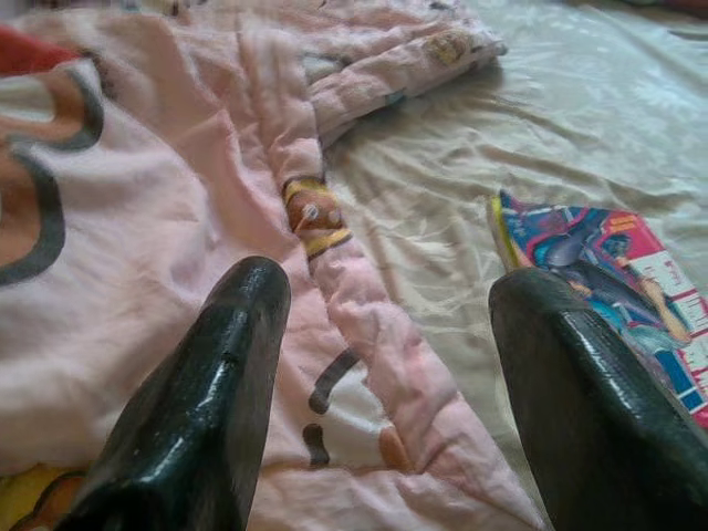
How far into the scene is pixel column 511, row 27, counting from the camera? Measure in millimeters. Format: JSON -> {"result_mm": 753}
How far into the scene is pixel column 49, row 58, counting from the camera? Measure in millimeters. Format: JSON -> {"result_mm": 287}
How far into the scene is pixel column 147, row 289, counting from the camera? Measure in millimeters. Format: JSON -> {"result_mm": 214}
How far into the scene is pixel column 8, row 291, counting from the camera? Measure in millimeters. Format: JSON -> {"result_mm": 182}
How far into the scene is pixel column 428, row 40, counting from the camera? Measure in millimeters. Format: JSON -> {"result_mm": 481}
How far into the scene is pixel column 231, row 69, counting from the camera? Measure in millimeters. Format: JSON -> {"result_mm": 349}
